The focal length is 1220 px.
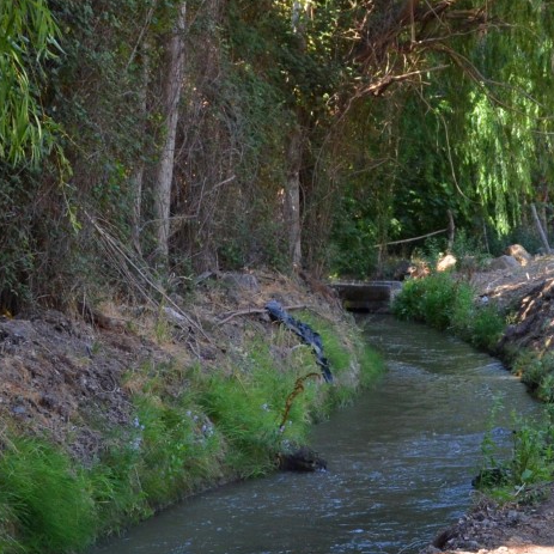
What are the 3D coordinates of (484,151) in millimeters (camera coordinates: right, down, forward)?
(3514, -2137, 20822)

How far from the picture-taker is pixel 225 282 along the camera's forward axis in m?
16.8

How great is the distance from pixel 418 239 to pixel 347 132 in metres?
12.0

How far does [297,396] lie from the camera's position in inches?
561

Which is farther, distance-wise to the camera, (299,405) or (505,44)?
(505,44)

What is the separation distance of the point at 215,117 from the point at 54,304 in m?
5.49

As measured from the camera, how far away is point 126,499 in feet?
33.2

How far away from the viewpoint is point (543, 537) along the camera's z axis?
7590 mm

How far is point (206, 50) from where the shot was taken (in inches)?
622

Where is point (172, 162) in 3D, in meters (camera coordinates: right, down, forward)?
(-1.31, -1.44, 15.32)

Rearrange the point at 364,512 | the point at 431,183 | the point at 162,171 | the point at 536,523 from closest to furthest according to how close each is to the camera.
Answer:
the point at 536,523 < the point at 364,512 < the point at 162,171 < the point at 431,183

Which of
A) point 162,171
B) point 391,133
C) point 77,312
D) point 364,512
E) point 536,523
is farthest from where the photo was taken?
point 391,133

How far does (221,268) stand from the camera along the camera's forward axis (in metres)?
17.8

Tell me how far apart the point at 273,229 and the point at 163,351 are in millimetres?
7391

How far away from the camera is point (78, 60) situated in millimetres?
11273

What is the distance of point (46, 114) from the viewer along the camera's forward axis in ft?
35.8

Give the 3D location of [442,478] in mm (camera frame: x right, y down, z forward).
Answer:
(1531, 1865, 11413)

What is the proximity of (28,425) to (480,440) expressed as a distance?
17.4 feet

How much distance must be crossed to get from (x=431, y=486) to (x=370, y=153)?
12.4 metres

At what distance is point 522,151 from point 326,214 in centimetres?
406

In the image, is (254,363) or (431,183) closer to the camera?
(254,363)

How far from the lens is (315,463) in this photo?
12.1m
